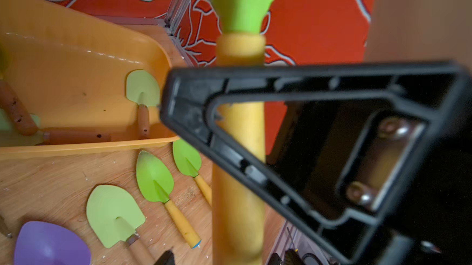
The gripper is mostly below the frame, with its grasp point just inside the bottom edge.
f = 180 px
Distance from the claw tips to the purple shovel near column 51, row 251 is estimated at 12.0 in.
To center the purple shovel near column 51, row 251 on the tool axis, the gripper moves 9.8 in to the left and 5.5 in down.
